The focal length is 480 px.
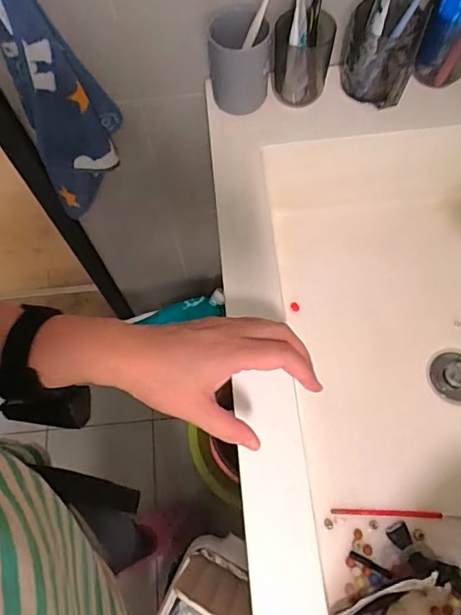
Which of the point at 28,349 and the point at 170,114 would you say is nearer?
the point at 28,349

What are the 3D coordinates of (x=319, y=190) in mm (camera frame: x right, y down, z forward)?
(127, -167, 676)

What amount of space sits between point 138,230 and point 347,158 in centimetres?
54.0

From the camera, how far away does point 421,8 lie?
55.9 cm

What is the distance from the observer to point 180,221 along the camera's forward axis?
3.300 feet

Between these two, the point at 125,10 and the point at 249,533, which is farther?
the point at 125,10

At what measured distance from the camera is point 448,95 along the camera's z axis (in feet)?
2.06

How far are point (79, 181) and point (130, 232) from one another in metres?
0.28

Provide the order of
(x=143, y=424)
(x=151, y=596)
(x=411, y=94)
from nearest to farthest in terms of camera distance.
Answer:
(x=411, y=94)
(x=151, y=596)
(x=143, y=424)

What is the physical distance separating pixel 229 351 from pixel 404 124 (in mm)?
435

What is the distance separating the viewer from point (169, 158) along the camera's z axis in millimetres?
843

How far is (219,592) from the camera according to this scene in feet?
2.88

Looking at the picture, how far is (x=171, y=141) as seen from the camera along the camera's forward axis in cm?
79.9

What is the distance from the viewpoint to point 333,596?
52.6 centimetres

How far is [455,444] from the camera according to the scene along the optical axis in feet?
1.96

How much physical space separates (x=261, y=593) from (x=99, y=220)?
2.564 feet

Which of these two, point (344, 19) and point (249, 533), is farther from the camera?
point (344, 19)

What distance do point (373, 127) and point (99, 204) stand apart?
57.6 centimetres

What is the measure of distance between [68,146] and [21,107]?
8.1cm

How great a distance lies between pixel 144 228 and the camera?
1.03 meters

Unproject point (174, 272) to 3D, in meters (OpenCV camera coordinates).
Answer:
(-0.136, -0.085, 1.138)

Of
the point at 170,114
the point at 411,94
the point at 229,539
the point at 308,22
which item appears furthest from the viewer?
the point at 229,539

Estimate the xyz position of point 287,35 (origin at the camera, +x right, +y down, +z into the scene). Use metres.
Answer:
(0.064, -0.309, 0.526)
